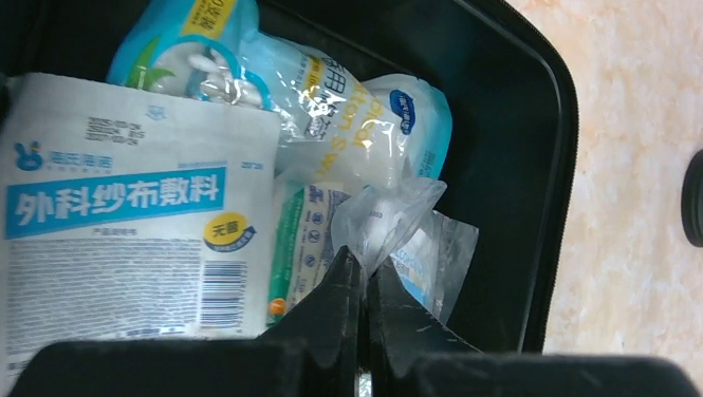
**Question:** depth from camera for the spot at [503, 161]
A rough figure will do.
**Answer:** Maybe 24 cm.

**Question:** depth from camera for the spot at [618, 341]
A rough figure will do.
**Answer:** Maybe 42 cm.

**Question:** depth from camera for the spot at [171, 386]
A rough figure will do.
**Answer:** Maybe 3 cm.

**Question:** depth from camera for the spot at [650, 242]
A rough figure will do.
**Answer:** Maybe 44 cm.

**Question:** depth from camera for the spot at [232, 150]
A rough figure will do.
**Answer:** Maybe 18 cm.

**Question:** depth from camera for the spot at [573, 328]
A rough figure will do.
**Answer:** Maybe 38 cm.

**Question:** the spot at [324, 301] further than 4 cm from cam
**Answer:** yes

